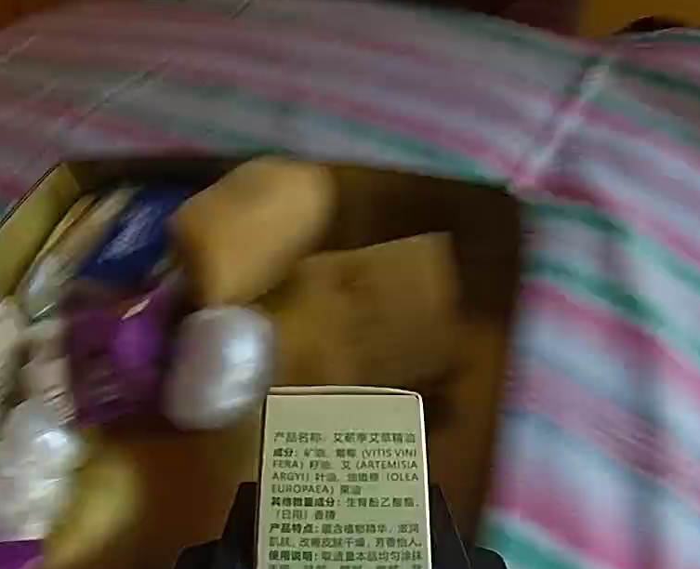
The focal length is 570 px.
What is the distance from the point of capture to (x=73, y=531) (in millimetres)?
197

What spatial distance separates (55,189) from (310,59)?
9.47 inches

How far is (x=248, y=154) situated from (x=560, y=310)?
0.220 metres

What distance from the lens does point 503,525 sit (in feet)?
0.643

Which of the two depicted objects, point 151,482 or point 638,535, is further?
point 151,482

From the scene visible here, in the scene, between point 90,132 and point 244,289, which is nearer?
point 244,289

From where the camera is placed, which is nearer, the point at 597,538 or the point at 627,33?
the point at 597,538

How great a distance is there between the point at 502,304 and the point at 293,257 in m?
0.101

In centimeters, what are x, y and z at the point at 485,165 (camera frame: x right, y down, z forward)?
(8.1, -7.2, 33.4)

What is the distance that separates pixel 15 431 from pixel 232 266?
0.361 ft

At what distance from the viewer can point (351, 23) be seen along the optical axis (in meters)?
0.479

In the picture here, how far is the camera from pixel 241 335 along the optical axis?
0.687 feet

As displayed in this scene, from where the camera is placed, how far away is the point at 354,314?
0.219m

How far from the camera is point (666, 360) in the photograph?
0.768 feet

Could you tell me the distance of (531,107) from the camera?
371mm

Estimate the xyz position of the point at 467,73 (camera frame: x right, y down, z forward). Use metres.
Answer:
(0.087, -0.159, 0.404)

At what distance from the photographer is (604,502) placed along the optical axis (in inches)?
7.73

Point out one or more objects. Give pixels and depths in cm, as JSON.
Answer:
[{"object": "gold tray", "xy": [416, 221], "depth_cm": 26.4}, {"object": "small green-and-cream carton", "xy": [342, 565], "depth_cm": 8.4}]
